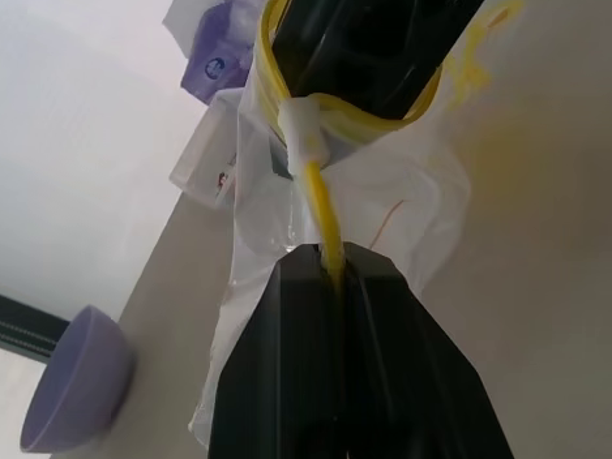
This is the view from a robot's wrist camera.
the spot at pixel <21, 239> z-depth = 78.1cm
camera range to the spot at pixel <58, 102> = 76.0cm
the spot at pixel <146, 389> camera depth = 43.5cm
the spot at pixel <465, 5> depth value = 8.3cm
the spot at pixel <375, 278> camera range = 7.6cm
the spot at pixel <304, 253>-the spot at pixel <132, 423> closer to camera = the spot at pixel <304, 253>
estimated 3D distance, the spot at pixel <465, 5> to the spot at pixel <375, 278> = 4.7cm
